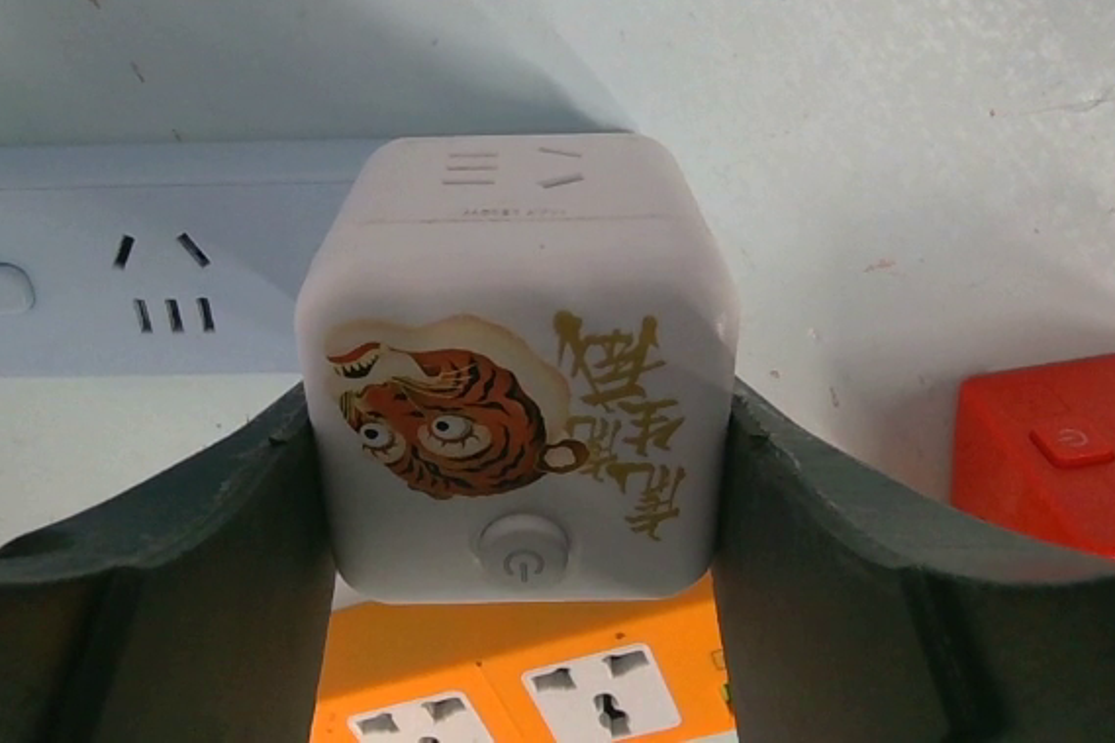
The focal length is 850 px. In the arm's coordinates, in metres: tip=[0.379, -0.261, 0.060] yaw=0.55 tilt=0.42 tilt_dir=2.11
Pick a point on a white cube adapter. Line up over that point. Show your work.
White cube adapter: pixel (518, 310)
Going straight down, the gripper lands at: (530, 381)
Error right in the picture: about 0.000 m
Error up in the picture: about 0.034 m
Picture right, in the arm's axes = (cos(yaw), sin(yaw)) = (cos(0.55), sin(0.55)) = (0.853, 0.523)
Picture up, in the arm's axes = (-sin(yaw), cos(yaw)) = (-0.523, 0.853)
Move = error right * picture right + error up * picture up = 0.000 * (0.853, 0.523) + 0.034 * (-0.523, 0.853) = (-0.018, 0.029) m
Target = tip + move = (0.379, -0.261) + (-0.018, 0.029) = (0.361, -0.232) m
Distance to move = sqrt((-0.018)^2 + 0.029^2) = 0.034 m
Lined up to begin with (within 0.02 m)? 0.034 >= 0.02, so no
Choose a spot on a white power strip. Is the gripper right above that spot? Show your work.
White power strip: pixel (91, 261)
Going straight down, the gripper lands at: (530, 381)
Error right in the picture: about -0.085 m
Error up in the picture: about 0.015 m
Picture right, in the arm's axes = (cos(yaw), sin(yaw)) = (cos(0.55), sin(0.55)) = (0.853, 0.523)
Picture up, in the arm's axes = (-sin(yaw), cos(yaw)) = (-0.523, 0.853)
Move = error right * picture right + error up * picture up = -0.085 * (0.853, 0.523) + 0.015 * (-0.523, 0.853) = (-0.080, -0.032) m
Target = tip + move = (0.379, -0.261) + (-0.080, -0.032) = (0.299, -0.293) m
Distance to move = sqrt((-0.080)^2 + (-0.032)^2) = 0.086 m
Lined up (within 0.02 m)? 0.086 >= 0.02, so no
